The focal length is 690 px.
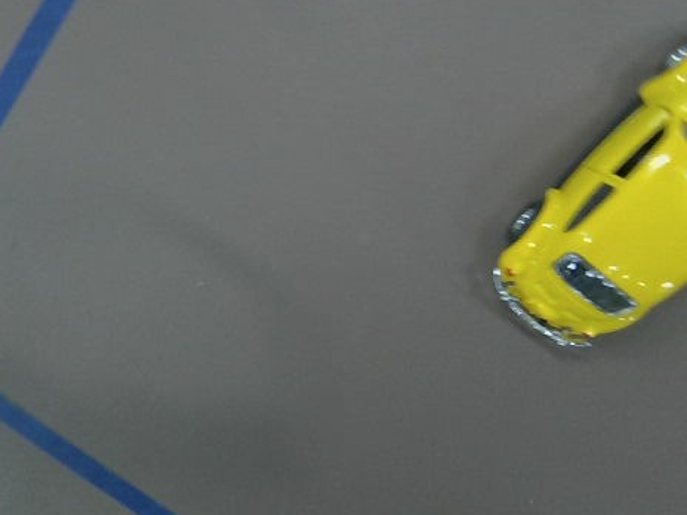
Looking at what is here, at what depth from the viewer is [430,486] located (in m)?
0.27

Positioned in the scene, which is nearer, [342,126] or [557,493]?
[342,126]

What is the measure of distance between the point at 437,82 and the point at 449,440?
0.13 m

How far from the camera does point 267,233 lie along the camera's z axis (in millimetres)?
248

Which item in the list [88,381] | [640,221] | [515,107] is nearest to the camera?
[640,221]

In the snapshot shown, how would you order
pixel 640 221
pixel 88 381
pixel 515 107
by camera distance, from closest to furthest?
pixel 640 221 → pixel 515 107 → pixel 88 381

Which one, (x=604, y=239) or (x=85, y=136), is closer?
(x=604, y=239)

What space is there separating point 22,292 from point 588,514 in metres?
0.23

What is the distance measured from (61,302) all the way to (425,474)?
0.15 m

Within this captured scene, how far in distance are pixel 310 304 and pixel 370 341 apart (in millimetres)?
26

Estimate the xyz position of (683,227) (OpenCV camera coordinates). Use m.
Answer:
(0.100, -0.009, 0.211)

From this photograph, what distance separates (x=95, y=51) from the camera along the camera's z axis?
0.765 feet

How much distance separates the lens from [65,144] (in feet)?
0.79

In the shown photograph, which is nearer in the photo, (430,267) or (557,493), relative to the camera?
(430,267)

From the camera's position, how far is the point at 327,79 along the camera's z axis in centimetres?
23.3

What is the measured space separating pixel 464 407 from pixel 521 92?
0.12 meters

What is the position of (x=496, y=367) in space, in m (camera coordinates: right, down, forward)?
(0.055, 0.040, 0.257)

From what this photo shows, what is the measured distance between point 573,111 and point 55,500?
249mm

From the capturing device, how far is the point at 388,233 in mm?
246

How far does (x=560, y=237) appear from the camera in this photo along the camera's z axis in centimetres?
22.1

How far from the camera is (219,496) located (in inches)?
10.84

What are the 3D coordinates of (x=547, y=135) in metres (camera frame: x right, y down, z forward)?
(0.068, -0.041, 0.235)

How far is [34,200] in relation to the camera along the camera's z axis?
248mm
